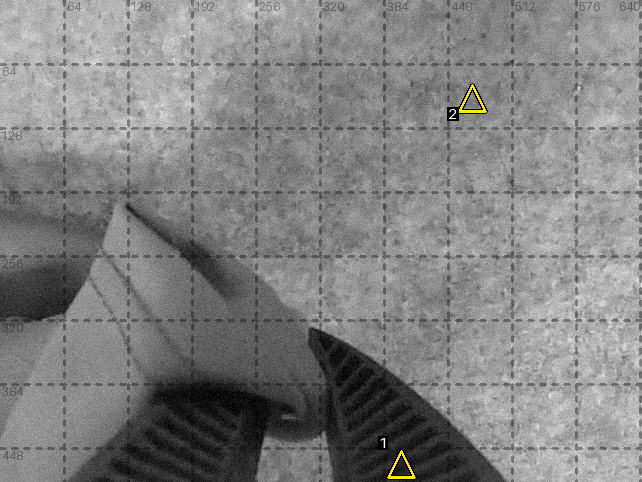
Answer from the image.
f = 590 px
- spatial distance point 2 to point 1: 110 millimeters
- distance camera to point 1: 91 millimeters
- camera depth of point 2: 166 millimeters
